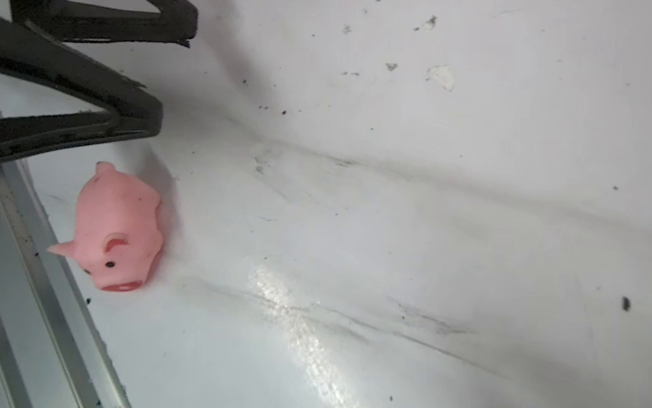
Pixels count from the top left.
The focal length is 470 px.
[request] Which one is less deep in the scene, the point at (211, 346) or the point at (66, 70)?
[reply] Should be the point at (66, 70).
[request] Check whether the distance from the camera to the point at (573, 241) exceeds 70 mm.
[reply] Yes.
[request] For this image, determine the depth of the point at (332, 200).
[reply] 191 mm or so.
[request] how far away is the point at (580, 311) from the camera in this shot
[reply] I'd estimate 143 mm.
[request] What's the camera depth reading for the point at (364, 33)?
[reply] The point at (364, 33) sits about 203 mm away.
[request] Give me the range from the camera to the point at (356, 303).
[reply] I'd estimate 178 mm.
